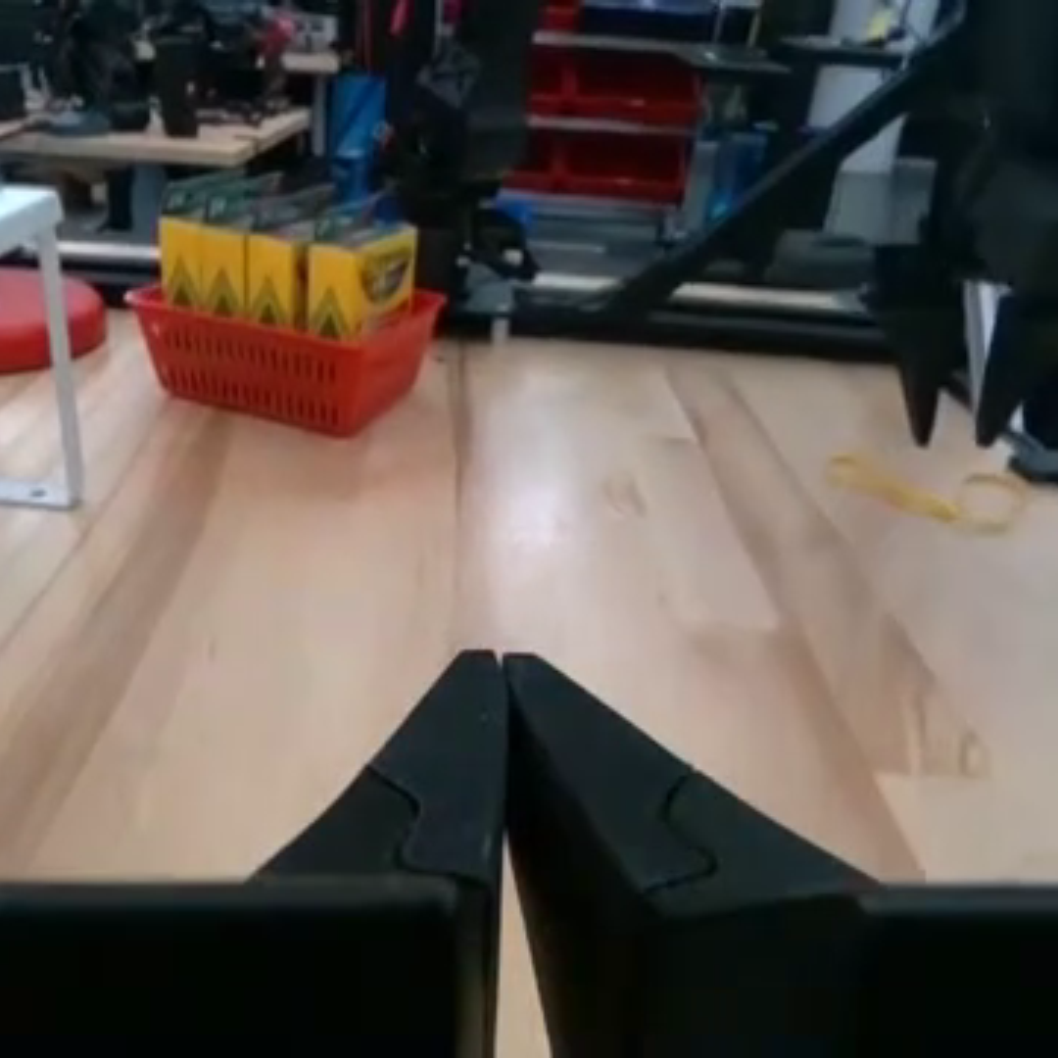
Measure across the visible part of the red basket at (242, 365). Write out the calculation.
True span ≈ 15.1 cm
Opposite edges: (152, 359), (417, 365)
Span in the image = √((417 - 152)² + (365 - 359)²) = 265 px
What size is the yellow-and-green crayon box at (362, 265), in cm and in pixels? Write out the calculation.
True span ≈ 5.6 cm
Opposite edges: (362, 227), (362, 336)
Span in the image = 336 - 227 = 109 px
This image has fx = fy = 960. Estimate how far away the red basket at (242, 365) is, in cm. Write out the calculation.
Depth = focal length · true span / span in the image = 960 · 15.1 / 265 = 54.7 cm
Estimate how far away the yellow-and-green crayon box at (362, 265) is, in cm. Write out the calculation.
Depth = focal length · true span / span in the image = 960 · 5.6 / 109 = 49.3 cm
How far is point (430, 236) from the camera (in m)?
0.642
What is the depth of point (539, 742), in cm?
8.3
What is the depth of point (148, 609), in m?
0.369
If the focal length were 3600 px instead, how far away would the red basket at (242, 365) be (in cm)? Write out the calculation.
Depth = focal length · true span / span in the image = 3600 · 15.1 / 265 = 205.1 cm
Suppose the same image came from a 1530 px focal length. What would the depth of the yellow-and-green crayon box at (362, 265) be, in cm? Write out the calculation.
Depth = focal length · true span / span in the image = 1530 · 5.6 / 109 = 78.6 cm
